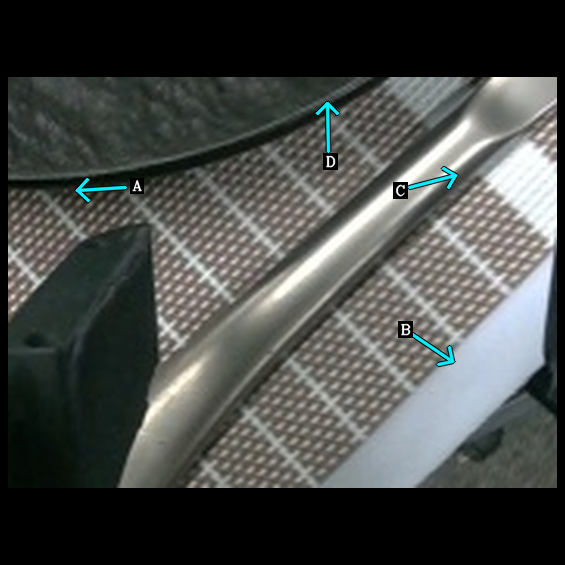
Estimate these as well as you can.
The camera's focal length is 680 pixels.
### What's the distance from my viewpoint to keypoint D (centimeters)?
10.7 cm

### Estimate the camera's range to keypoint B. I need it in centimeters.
12.9 cm

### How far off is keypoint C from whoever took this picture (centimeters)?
12.7 cm

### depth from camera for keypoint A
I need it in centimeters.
13.4 cm

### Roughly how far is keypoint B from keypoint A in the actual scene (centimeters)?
8.0 cm

